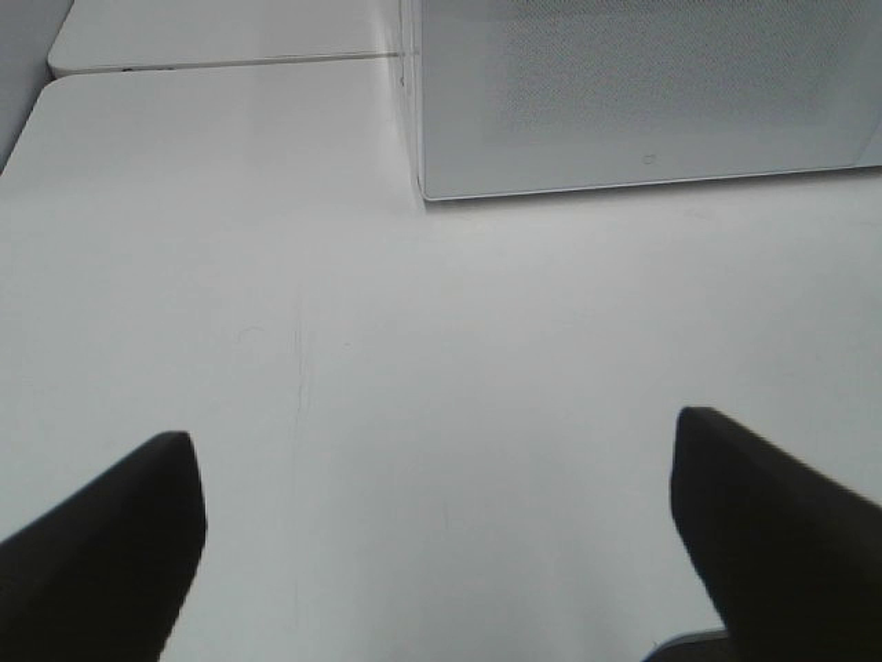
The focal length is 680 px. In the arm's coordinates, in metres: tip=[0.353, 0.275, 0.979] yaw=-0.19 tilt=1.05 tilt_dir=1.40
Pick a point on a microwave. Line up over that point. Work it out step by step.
Microwave: pixel (534, 95)
Where the gripper would land: below the picture
Offset right in the picture ≈ 0.065 m
Offset up in the picture ≈ 0.357 m
Picture right, in the arm's axes = (cos(yaw), sin(yaw)) = (cos(-0.19), sin(-0.19)) = (0.982, -0.189)
Picture up, in the arm's axes = (-sin(yaw), cos(yaw)) = (0.189, 0.982)
Move = offset right * picture right + offset up * picture up = 0.065 * (0.982, -0.189) + 0.357 * (0.189, 0.982) = (0.131, 0.338) m
New position = tip + move = (0.353, 0.275) + (0.131, 0.338) = (0.484, 0.613) m
Distance to move = sqrt(0.131^2 + 0.338^2) = 0.362 m
Lined up already (within 0.02 m)? 0.362 >= 0.02, so no
